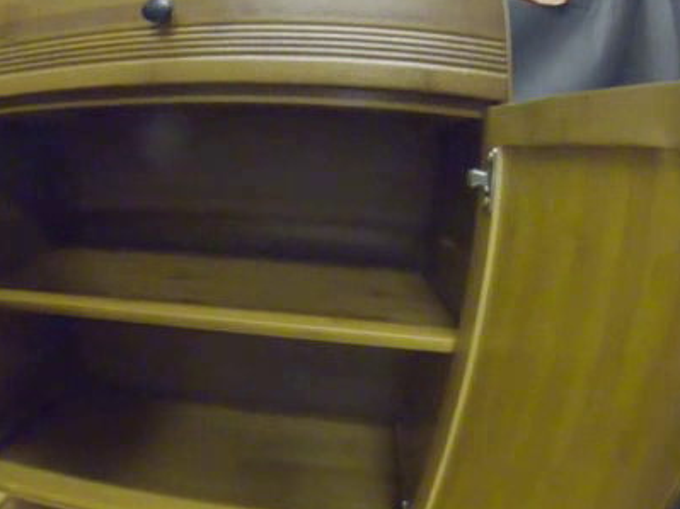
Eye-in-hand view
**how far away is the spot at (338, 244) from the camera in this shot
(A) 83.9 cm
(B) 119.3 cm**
(A)

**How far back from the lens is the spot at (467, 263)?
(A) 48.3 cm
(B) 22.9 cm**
(A)

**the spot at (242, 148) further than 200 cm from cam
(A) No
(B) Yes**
(A)

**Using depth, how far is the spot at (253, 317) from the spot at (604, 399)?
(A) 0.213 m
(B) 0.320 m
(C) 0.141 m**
(B)

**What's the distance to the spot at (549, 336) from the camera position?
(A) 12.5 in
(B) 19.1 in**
(A)

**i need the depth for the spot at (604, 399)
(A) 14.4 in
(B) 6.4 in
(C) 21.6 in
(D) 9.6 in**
(D)

